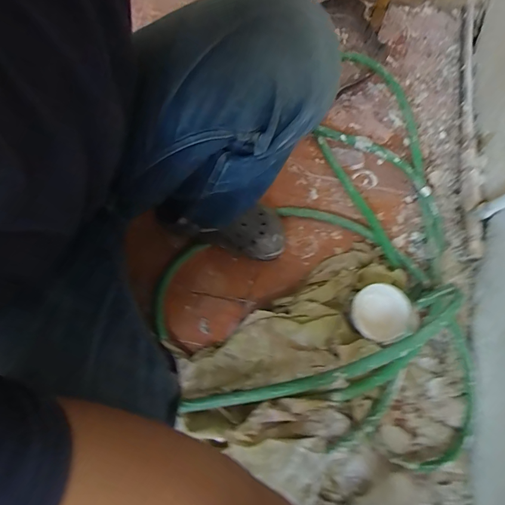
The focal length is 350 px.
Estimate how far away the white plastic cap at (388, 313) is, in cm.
60.6
